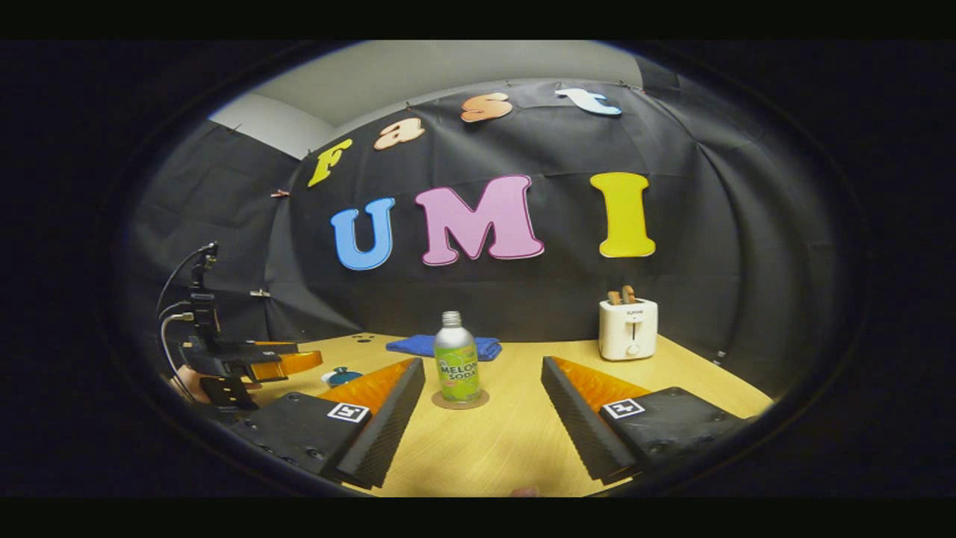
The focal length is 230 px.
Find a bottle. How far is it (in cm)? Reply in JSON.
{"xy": [456, 367], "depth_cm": 31.5}
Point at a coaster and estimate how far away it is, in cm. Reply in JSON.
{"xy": [461, 406], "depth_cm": 30.9}
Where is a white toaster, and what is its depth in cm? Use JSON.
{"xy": [629, 329], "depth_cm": 40.4}
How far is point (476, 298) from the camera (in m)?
0.670
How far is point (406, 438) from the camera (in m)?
0.216
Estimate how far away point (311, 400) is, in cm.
6.2
